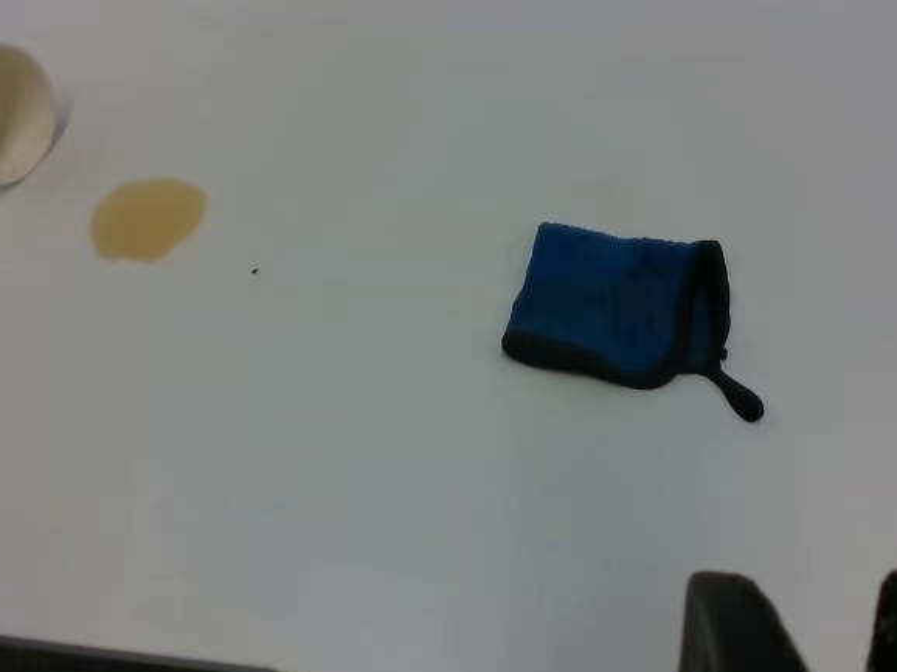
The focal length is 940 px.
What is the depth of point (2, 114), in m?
0.65
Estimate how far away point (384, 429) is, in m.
0.54
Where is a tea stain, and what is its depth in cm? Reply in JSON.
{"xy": [148, 216], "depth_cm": 62.4}
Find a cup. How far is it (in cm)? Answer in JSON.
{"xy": [3, 107], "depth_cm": 64.5}
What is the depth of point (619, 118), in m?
0.67
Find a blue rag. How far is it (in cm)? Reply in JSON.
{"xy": [624, 311], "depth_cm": 57.2}
